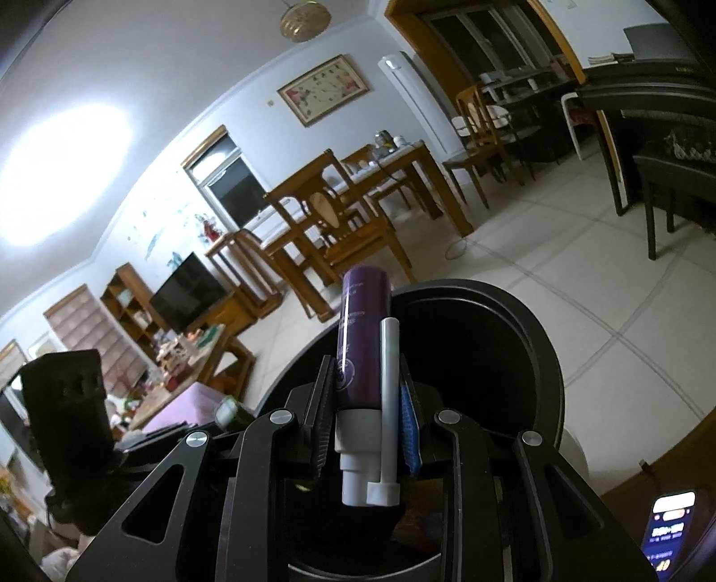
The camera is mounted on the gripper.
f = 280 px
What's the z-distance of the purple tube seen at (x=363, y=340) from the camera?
0.12 m
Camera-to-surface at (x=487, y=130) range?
2.06 m
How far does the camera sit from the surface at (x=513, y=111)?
1.86 m
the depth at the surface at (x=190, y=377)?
1.74 m
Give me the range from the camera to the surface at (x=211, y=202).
3.31 m
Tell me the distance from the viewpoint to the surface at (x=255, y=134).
2.99 m
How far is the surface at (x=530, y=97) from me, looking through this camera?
1.85 m
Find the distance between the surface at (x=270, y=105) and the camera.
2.84 m
